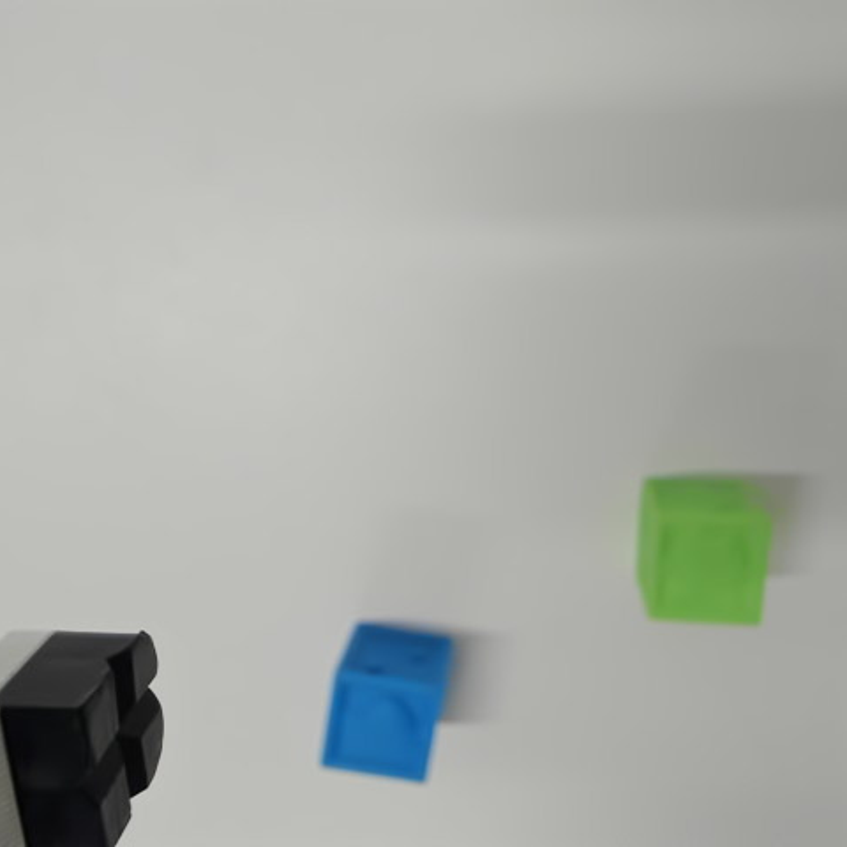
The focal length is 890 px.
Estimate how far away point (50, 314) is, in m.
0.448
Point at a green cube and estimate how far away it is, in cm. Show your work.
Location: (704, 547)
Opposite edges: (704, 479), (704, 623)
Apparent size = 623 − 479 = 144 px
True size ≈ 7.2 cm
Distance from the camera = focal length × true size ÷ apparent size = 890 × 7.2 ÷ 144 = 44.5 cm
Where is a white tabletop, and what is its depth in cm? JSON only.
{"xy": [482, 265], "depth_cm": 43.8}
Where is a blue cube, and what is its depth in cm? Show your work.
Location: (387, 699)
Opposite edges: (374, 774), (401, 627)
Apparent size = √((401 − 374)² + (774 − 627)²) = 149 px
True size ≈ 7.5 cm
Distance from the camera = focal length × true size ÷ apparent size = 890 × 7.5 ÷ 149 = 44.8 cm
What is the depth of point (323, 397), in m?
0.456
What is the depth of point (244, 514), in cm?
47.2
